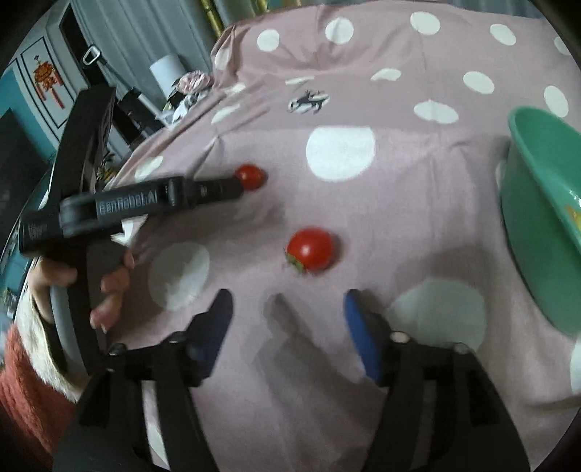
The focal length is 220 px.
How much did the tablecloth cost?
Can't tell from the photo
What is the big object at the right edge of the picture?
A green bowl
What distance is the point at pixel (167, 73) from the camera at, in centimetres? Answer in JSON.
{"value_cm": 76.7}
please estimate depth for the spot at pixel (283, 329)
Give it in centimetres. Answer in JSON.
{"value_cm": 12.7}
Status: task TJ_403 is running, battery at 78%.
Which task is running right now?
The task running now is TJ_403.
What is the depth separation between the spot at pixel (392, 320) and the spot at pixel (374, 197), the farther of the two, in centimetres? Answer in JSON.
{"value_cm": 6.2}
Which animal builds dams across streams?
The beaver
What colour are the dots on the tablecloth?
White
